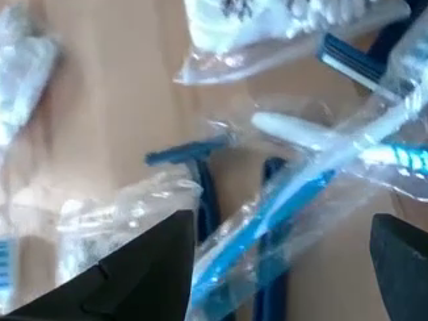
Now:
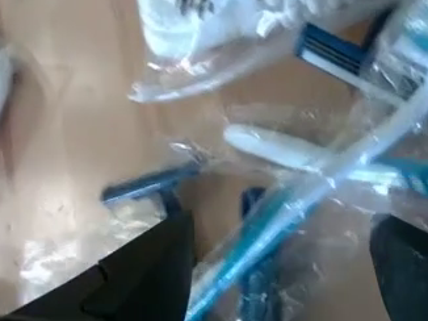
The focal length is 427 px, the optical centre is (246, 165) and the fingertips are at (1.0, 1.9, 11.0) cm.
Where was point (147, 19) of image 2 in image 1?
[193, 17]
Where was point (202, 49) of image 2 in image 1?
[239, 45]
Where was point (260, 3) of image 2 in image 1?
[289, 13]
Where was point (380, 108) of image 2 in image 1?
[382, 103]
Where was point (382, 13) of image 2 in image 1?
[385, 29]
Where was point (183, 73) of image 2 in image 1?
[221, 63]
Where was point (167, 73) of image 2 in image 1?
[206, 62]
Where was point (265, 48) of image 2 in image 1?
[291, 48]
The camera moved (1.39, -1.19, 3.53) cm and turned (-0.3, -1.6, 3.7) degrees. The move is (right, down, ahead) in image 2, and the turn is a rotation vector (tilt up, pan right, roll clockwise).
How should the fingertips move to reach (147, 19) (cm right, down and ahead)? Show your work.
Same point in image 1: (193, 17)
Lens distortion: small
Without the rotation = (193, 17) rotated by (0.3, 1.6, -3.7) degrees = (195, 18)
Parallax in x = 195 - 147 = 48 px
Pixels from centre = 195 - 246 = -51 px
Depth = (focal length × move right - pixels from centre × move ahead) / parallax = (427 × 1.39 - (-51) × 3.53) / 48 = (593.53 - (-180.03)) / 48 = 773.56 / 48 = 16.1 cm
Right of the camera = (x - centre x) × depth / focal length = (147 - 246) × 16.1 / 427 = -3.7 cm
Down from the camera = (y - centre y) × depth / focal length = (19 - 165) × 16.1 / 427 = -5.5 cm
Offset = (right, down, depth) - fingertips = (-3.7, -5.5, 16.1) - (1.0, 1.9, 11.0) = (-4.7, -7.4, 5.1) cm
Is that point where the fingertips would close? no
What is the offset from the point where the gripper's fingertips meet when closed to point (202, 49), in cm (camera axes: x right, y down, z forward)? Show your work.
Same point in image 1: (239, 45)
Lens distortion: small
Without the rotation = (239, 45) rotated by (0.3, 1.6, -3.7) degrees = (243, 43)
Parallax in x = 243 - 202 = 41 px
Pixels from centre = 243 - 246 = -3 px
Depth = (focal length × move right - pixels from centre × move ahead) / parallax = (427 × 1.39 - (-3) × 3.53) / 41 = (593.53 - (-10.59)) / 41 = 604.12 / 41 = 14.7 cm
Right of the camera = (x - centre x) × depth / focal length = (202 - 246) × 14.7 / 427 = -1.5 cm
Down from the camera = (y - centre y) × depth / focal length = (49 - 165) × 14.7 / 427 = -4.0 cm
Offset = (right, down, depth) - fingertips = (-1.5, -4.0, 14.7) - (1.0, 1.9, 11.0) = (-2.5, -5.9, 3.7) cm
Is that point where the fingertips would close? no
